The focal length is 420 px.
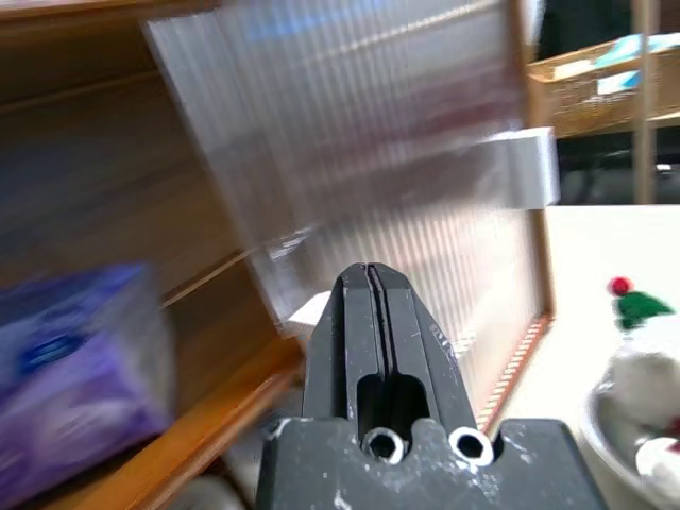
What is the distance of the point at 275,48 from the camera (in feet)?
0.49

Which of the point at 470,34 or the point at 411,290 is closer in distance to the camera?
the point at 411,290

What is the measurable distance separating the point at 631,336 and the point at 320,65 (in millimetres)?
228

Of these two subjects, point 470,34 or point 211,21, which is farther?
point 470,34

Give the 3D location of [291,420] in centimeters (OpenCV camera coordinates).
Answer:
(-0.7, 2.4, 6.1)

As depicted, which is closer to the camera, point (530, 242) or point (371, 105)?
point (371, 105)

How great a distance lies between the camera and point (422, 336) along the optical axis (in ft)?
0.25

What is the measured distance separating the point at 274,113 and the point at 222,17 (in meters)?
0.03

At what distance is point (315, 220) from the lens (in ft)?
0.55

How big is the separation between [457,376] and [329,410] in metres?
0.02

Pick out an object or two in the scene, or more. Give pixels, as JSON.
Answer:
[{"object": "wicker basket", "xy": [595, 74]}]

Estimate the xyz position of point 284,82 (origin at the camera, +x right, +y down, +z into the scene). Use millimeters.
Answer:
(-21, -64, 154)

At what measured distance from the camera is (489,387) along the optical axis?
30.3cm

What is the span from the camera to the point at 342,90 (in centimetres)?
17.5

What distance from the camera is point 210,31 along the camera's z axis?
0.445 ft

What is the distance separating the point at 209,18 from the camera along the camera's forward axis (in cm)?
13.6

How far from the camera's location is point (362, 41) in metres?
0.18

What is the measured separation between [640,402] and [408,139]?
0.20 metres
